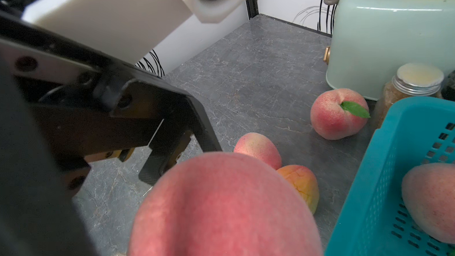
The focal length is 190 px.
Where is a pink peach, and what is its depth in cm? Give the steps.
Pixel: (255, 145)
Edges: (239, 139), (280, 157)
Span in pixels = √((280 - 239)² + (157 - 139)²) = 45 px
Actual span ≈ 6.7 cm
Depth = focal length × actual span / span in pixels = 190 × 6.7 / 45 = 28.3 cm
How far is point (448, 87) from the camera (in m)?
0.223
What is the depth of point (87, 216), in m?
0.374
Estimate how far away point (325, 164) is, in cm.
30.6
